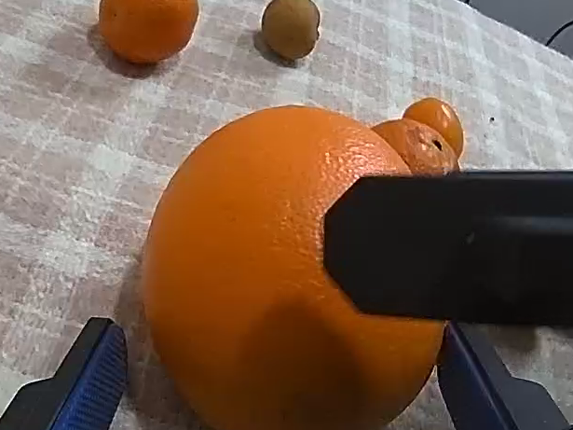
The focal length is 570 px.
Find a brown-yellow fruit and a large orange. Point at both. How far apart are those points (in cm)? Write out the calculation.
Brown-yellow fruit: at (291, 19), depth ≈ 22.2 cm
Large orange: at (259, 342), depth ≈ 9.1 cm
Difference in the image plane ≈ 9.0 cm
Depth difference = 22.2 - 9.1 = 13.1 cm
Total distance = √(difference in the image plane² + depth difference²) = √(9.0² + 13.1²) = 15.9 cm
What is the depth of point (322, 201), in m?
0.10
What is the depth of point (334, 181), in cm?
9.9
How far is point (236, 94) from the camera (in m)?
0.21
